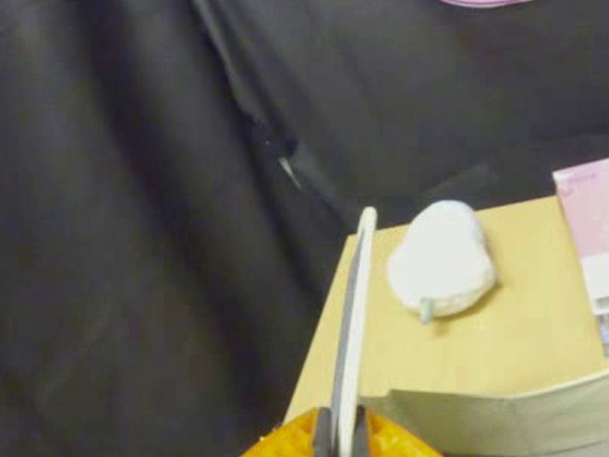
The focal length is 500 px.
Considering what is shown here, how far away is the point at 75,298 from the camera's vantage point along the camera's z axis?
1.628 feet

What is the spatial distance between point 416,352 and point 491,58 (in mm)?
542

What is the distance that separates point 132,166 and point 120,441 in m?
0.380

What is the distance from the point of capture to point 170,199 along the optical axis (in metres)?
0.665

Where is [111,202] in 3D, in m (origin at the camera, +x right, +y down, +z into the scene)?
(-0.224, -0.034, 0.548)

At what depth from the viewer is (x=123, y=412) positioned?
0.523 m

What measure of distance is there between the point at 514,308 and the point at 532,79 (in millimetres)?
446

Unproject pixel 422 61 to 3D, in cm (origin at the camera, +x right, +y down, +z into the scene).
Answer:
(19.1, -31.8, 76.4)

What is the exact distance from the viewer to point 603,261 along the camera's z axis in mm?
447

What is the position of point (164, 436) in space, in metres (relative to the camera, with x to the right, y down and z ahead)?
(-0.183, 0.301, 0.565)

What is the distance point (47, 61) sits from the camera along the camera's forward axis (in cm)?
48.6

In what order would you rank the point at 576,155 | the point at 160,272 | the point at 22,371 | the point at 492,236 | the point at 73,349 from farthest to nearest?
the point at 576,155
the point at 492,236
the point at 160,272
the point at 73,349
the point at 22,371

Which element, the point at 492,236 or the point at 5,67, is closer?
the point at 5,67

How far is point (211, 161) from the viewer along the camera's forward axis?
0.743 meters

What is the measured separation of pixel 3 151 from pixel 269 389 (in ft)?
1.884

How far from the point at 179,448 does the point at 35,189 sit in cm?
40.8

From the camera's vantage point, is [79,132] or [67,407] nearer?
[67,407]

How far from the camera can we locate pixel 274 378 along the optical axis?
803 mm

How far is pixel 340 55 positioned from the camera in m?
0.786

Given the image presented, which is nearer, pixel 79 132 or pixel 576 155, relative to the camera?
pixel 79 132

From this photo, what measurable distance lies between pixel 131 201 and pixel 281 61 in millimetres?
402

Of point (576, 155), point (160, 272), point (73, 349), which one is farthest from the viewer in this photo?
point (576, 155)

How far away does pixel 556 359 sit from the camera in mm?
493
